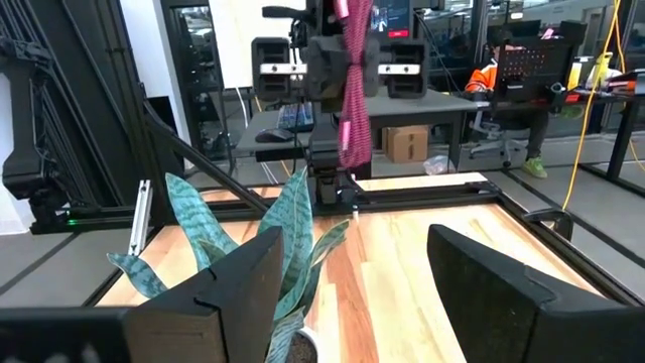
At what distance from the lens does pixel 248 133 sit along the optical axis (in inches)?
44.21

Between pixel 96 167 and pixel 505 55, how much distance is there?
2941mm

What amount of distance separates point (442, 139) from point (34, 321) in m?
3.693

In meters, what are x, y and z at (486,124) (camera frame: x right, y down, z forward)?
(1.592, -0.575, 3.309)

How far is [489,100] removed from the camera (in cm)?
219.9

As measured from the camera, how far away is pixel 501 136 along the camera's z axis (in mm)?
3321

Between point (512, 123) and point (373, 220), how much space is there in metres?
2.989

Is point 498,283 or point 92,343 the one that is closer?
point 92,343

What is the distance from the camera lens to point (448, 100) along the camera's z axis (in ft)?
3.687

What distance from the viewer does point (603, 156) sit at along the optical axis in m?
3.104

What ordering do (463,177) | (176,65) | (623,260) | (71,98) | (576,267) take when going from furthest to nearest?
(176,65) → (71,98) → (623,260) → (463,177) → (576,267)

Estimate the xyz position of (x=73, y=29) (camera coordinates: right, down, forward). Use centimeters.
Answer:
(-177.0, -104.5, 223.5)

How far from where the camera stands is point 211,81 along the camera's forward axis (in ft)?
11.006

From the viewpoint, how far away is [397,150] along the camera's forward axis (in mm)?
3207

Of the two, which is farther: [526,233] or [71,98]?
[71,98]

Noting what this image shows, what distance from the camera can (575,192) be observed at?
254.8cm

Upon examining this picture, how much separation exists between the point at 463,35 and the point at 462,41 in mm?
59
